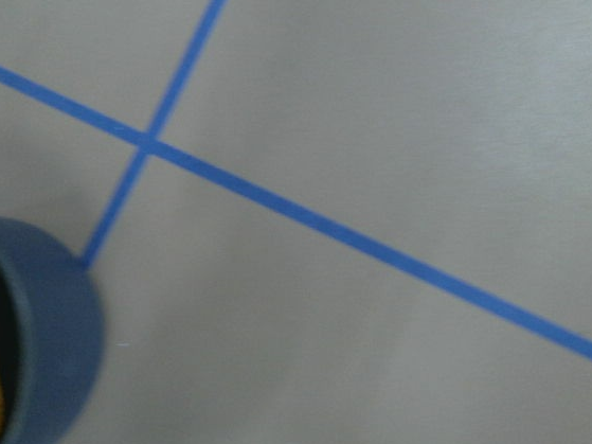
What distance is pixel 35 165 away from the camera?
1.085 ft

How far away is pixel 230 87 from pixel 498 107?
0.556 ft

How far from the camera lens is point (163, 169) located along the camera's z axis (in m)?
0.321

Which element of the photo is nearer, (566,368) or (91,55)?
(566,368)

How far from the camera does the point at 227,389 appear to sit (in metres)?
0.303

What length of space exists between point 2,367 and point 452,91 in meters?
0.331

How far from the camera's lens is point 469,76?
0.994 ft

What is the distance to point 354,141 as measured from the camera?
0.308 m

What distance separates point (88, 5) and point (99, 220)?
5.86 inches

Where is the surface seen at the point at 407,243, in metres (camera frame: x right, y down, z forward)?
(0.068, 0.013, 0.298)

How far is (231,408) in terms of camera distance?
0.989 feet

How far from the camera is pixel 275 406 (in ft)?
0.980

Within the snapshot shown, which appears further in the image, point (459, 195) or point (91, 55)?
point (91, 55)

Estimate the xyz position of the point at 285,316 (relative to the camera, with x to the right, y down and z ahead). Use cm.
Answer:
(-0.7, 5.9, 30.3)

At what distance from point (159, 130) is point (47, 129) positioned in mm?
79

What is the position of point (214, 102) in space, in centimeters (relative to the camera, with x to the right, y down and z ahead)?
(-5.3, -7.8, 32.1)

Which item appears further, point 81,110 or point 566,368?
point 81,110

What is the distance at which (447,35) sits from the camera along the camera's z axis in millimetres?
307

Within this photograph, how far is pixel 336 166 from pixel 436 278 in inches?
3.63

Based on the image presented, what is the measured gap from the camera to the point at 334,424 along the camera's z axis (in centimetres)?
29.4
